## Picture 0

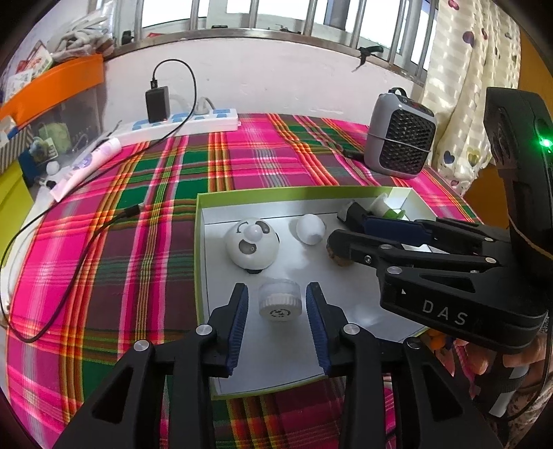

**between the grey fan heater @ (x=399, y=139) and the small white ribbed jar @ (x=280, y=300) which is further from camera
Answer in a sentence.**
Seen from the camera, of the grey fan heater @ (x=399, y=139) and the small white ribbed jar @ (x=280, y=300) the further one is the grey fan heater.

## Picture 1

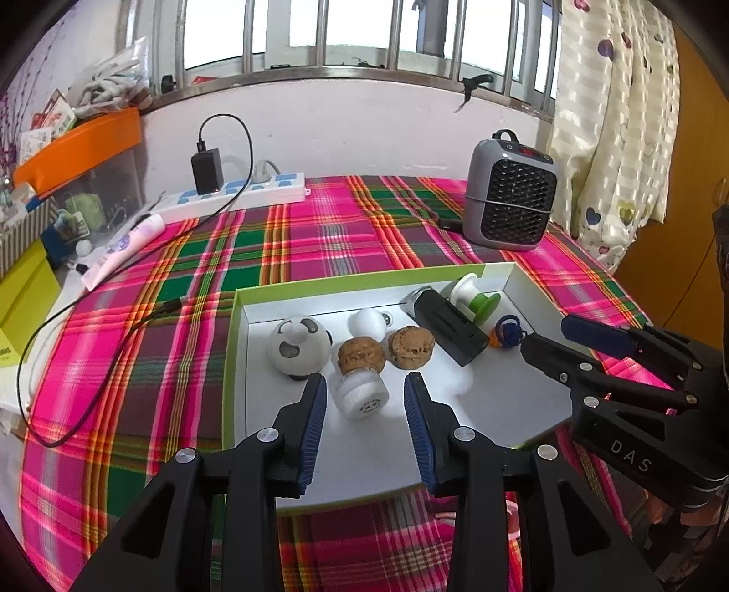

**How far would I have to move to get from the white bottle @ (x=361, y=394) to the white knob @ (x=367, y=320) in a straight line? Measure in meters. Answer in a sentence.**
The 3D distance between the white bottle @ (x=361, y=394) and the white knob @ (x=367, y=320) comes to 0.058 m.

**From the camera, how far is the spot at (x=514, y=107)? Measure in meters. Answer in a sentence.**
The distance between the lens and the spot at (x=514, y=107) is 0.460 m.

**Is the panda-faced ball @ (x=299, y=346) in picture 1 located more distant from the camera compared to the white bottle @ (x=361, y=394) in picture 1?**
Yes

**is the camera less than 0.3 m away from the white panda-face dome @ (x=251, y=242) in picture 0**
Yes

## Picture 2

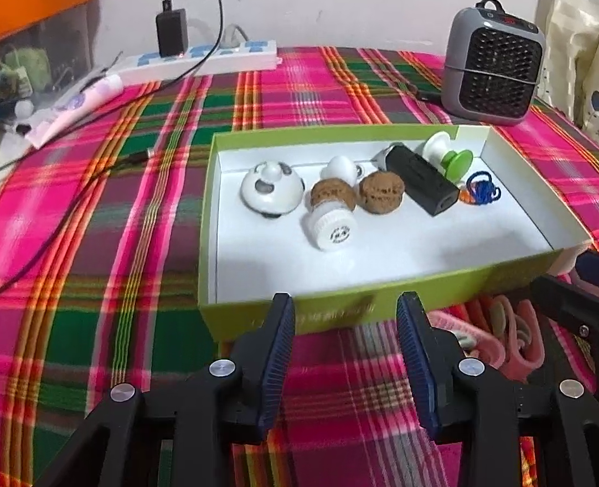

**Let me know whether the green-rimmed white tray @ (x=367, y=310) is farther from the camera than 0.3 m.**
No

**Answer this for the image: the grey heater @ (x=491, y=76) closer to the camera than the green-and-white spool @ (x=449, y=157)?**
No

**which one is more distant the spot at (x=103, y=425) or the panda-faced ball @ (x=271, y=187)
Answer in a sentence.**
Between the panda-faced ball @ (x=271, y=187) and the spot at (x=103, y=425), the one that lies farther from the camera is the panda-faced ball @ (x=271, y=187).

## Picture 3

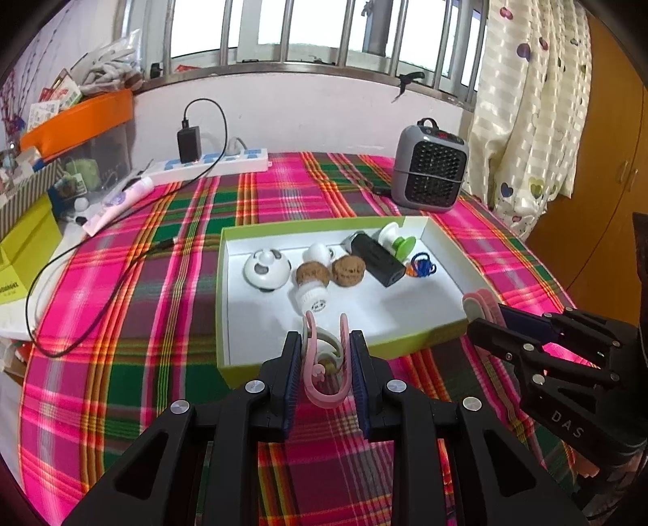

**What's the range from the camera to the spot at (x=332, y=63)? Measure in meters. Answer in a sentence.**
The camera is separated from the spot at (x=332, y=63) by 0.447 m.

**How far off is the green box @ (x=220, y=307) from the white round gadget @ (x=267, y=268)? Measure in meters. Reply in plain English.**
Straight-line distance, the white round gadget @ (x=267, y=268) to the green box @ (x=220, y=307): 0.057 m.

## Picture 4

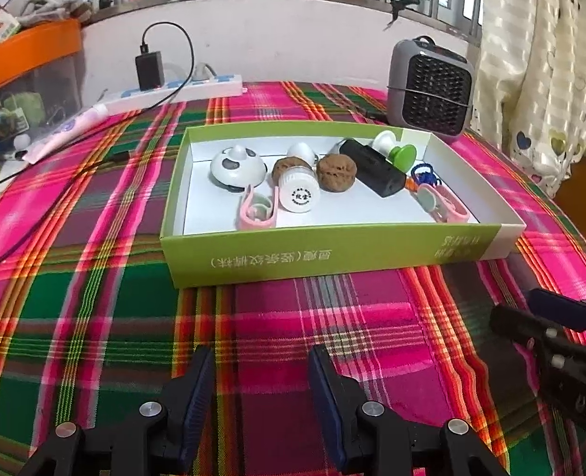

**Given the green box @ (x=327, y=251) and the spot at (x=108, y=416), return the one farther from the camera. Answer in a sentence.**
In terms of distance to the camera, between the green box @ (x=327, y=251) and the spot at (x=108, y=416) the larger belongs to the green box @ (x=327, y=251).

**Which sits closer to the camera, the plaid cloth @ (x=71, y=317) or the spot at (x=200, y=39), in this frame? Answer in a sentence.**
Of the two, the plaid cloth @ (x=71, y=317) and the spot at (x=200, y=39), the one nearest the camera is the plaid cloth @ (x=71, y=317).

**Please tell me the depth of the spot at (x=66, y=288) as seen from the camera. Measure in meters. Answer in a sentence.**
The distance between the camera and the spot at (x=66, y=288) comes out to 0.138 m.

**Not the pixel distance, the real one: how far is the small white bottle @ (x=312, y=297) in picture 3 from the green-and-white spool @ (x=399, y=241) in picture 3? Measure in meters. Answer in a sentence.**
The real-world distance between the small white bottle @ (x=312, y=297) in picture 3 and the green-and-white spool @ (x=399, y=241) in picture 3 is approximately 0.123 m.

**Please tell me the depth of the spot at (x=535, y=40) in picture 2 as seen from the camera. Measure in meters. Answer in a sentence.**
The spot at (x=535, y=40) in picture 2 appears at a camera distance of 0.249 m.

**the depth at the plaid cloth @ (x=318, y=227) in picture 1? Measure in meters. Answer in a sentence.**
The distance from the camera to the plaid cloth @ (x=318, y=227) in picture 1 is 0.324 m.

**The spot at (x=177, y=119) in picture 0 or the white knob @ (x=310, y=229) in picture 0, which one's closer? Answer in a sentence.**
Between the white knob @ (x=310, y=229) in picture 0 and the spot at (x=177, y=119) in picture 0, the lens is nearest to the white knob @ (x=310, y=229) in picture 0.

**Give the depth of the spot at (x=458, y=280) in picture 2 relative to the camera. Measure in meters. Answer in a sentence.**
From the lens, the spot at (x=458, y=280) in picture 2 is about 0.157 m away.

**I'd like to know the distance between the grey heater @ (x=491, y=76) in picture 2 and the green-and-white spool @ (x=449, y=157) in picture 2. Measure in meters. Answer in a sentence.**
A straight line from the grey heater @ (x=491, y=76) in picture 2 to the green-and-white spool @ (x=449, y=157) in picture 2 would be 0.150 m long.

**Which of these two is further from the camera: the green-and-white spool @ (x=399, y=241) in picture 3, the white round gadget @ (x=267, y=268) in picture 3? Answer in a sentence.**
Out of the green-and-white spool @ (x=399, y=241) in picture 3 and the white round gadget @ (x=267, y=268) in picture 3, the one further from the camera is the green-and-white spool.

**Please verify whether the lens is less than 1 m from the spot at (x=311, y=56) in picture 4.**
Yes

